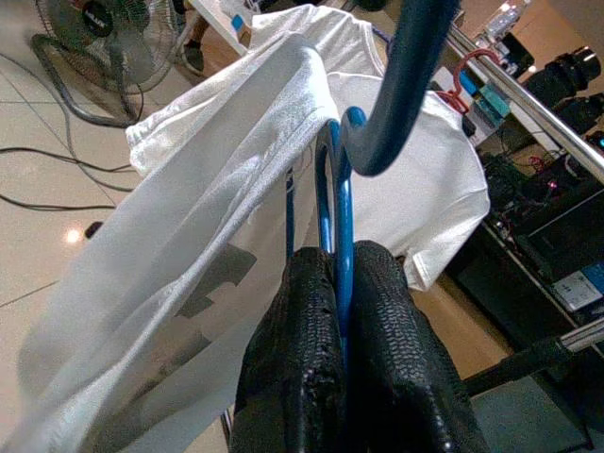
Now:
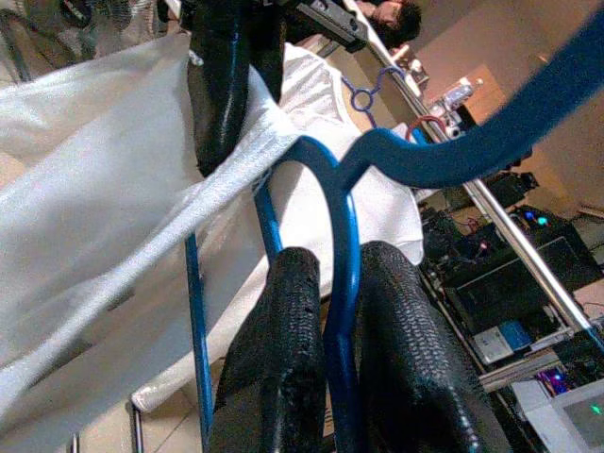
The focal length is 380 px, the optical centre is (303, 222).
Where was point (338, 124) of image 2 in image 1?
[375, 79]
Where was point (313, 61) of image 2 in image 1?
[340, 18]
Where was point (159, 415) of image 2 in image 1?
hidden
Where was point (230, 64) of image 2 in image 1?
moved
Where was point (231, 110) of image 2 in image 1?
moved
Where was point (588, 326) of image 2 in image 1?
out of view
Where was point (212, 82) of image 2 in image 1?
moved
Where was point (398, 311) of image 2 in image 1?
on the gripper
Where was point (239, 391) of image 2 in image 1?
on the gripper
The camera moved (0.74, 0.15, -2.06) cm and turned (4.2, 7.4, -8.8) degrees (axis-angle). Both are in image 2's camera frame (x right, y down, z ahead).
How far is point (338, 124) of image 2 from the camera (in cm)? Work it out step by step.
Match in image 1: (375, 79)
Lens distortion: small
Corrected for the turn = (375, 79) rotated by (-4.2, -7.4, 8.8) degrees = (342, 121)
Disparity in x = 342 − 338 = 4 px, too small to triangulate
Depth ≈ 66.3 cm
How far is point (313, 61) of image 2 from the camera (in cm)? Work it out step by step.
Match in image 1: (340, 18)
Lens distortion: small
Corrected for the turn = (340, 18) rotated by (-4.2, -7.4, 8.8) degrees = (318, 58)
Disparity in x = 318 − 313 = 5 px, too small to triangulate
Depth ≈ 70.8 cm
